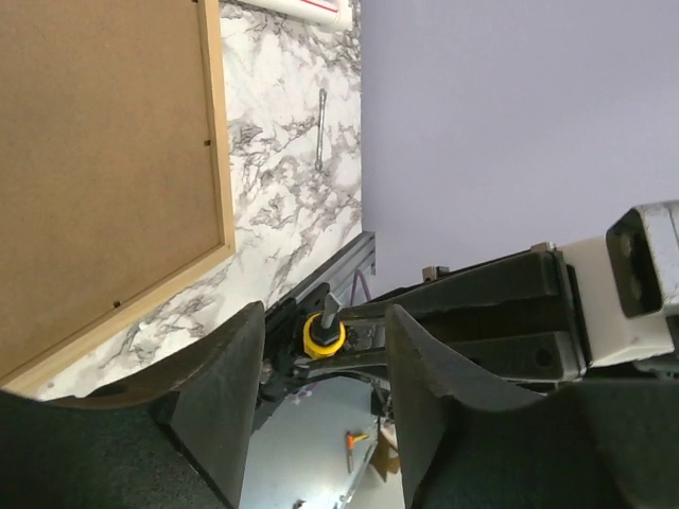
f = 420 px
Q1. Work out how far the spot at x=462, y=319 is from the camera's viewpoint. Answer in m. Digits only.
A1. 0.219

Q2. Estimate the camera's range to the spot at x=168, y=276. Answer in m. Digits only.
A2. 0.336

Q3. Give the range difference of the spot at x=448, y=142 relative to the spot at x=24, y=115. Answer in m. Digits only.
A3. 0.481

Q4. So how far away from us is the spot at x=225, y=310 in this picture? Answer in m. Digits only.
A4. 0.430

